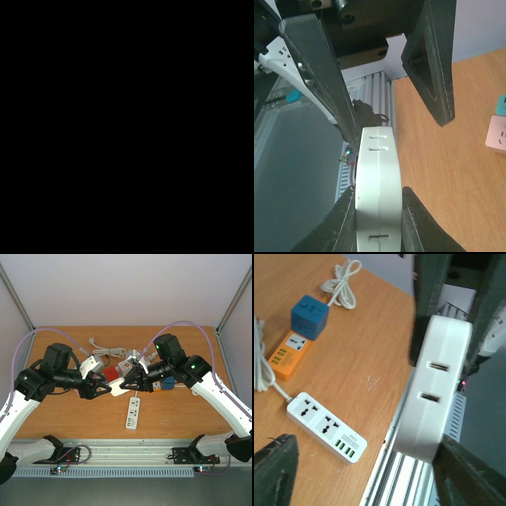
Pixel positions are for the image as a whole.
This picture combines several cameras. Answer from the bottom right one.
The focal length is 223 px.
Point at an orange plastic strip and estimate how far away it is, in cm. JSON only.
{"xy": [287, 348], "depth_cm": 45.1}
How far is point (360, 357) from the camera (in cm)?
53.5
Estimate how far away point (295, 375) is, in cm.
46.1
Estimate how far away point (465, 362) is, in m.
0.10
